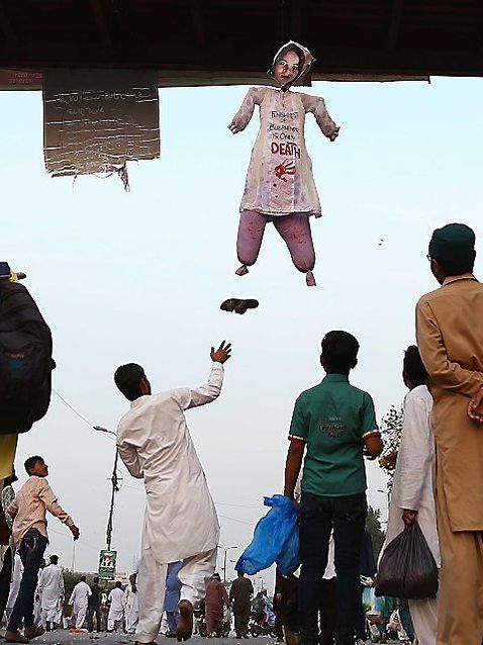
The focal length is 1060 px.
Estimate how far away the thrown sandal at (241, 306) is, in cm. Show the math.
Endpoints: (219, 305), (258, 306)
Real span ~ 27.9 cm
Apparent span = sqrt((258 - 219)**2 + (306 - 305)**2) = 39 px
Distance = focal length * real span / apparent span = 1060 * 27.9 / 39 = 758.3 cm
